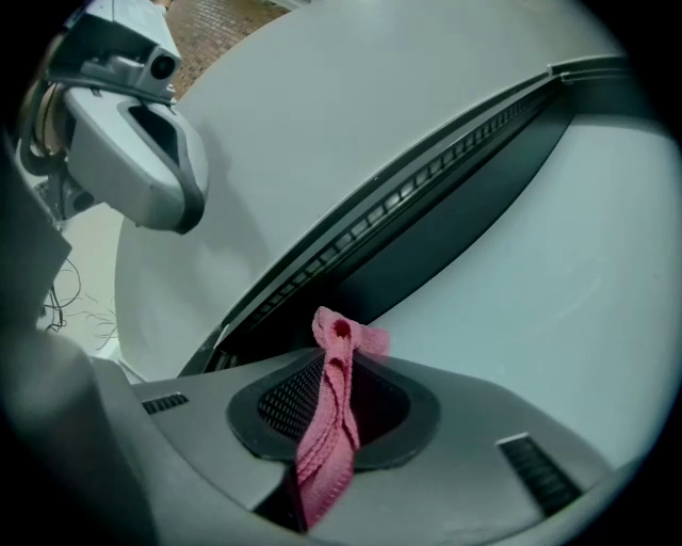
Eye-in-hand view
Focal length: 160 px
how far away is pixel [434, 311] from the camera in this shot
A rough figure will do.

~11cm

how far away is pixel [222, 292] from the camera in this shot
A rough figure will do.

~22cm

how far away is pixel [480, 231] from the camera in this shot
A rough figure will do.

~12cm

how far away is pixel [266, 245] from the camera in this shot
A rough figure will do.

~20cm

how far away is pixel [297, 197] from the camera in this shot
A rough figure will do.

~18cm

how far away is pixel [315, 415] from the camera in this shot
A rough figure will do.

~7cm

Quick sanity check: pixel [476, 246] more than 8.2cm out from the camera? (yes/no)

Yes

